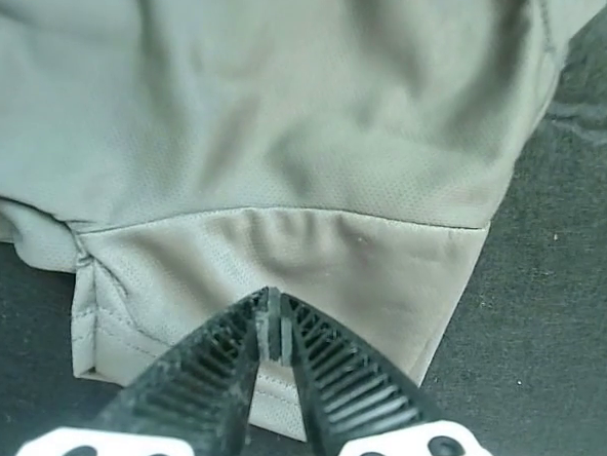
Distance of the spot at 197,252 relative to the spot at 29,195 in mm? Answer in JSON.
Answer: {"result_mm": 58}
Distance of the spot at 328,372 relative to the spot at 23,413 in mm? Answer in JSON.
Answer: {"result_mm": 156}
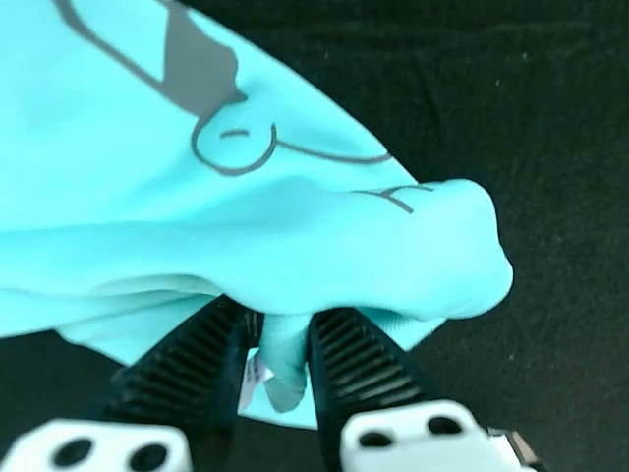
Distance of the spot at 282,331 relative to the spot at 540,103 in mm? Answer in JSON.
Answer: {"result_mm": 110}
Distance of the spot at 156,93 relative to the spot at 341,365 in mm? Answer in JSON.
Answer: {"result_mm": 92}
